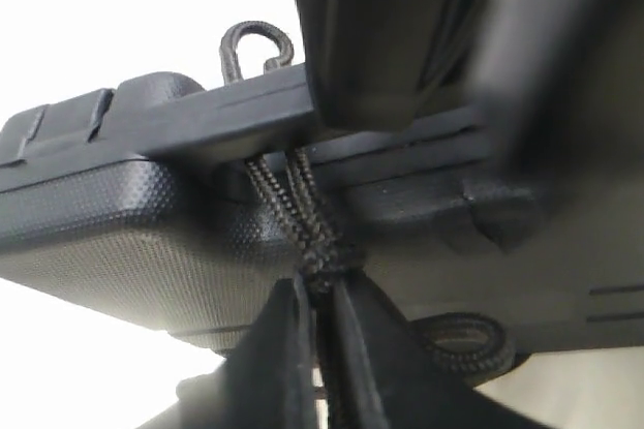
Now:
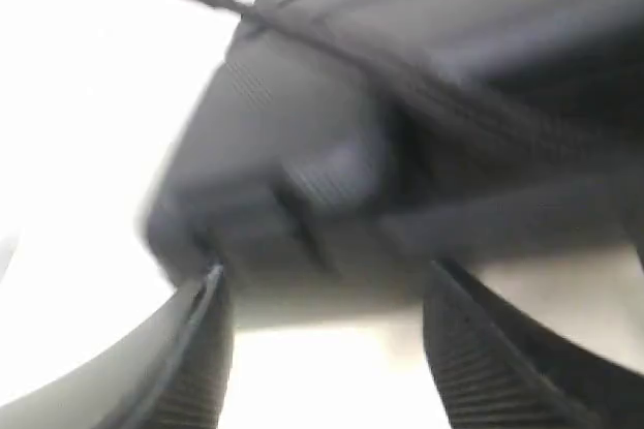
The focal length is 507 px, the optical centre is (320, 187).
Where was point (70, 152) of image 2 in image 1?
[61, 318]
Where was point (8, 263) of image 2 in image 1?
out of view
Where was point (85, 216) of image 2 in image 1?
[53, 390]
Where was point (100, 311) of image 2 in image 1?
out of view
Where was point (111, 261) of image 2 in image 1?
out of view
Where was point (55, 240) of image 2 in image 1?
[20, 409]
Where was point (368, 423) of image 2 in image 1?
out of view
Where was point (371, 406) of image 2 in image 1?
out of view
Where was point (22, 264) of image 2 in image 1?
out of view
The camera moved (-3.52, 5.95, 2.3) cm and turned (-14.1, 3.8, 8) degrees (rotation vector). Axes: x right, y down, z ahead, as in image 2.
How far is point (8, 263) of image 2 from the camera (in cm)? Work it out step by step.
In image 1: out of view, so can't triangulate
Depth: about 37.6 cm
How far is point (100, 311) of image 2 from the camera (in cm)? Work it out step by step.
In image 1: out of view, so can't triangulate
Depth: about 33.1 cm
